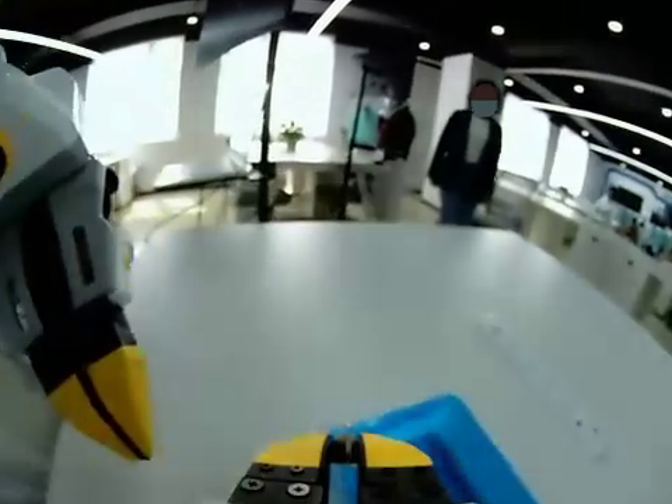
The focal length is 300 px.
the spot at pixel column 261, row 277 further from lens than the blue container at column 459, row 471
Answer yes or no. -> Yes
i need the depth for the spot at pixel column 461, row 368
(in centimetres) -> 33.6 cm
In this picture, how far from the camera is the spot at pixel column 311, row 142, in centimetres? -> 332.6 cm
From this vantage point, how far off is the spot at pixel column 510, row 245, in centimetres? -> 82.3 cm
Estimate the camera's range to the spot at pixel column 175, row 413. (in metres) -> 0.234 m
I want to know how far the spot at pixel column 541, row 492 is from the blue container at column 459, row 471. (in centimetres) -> 10.9 cm
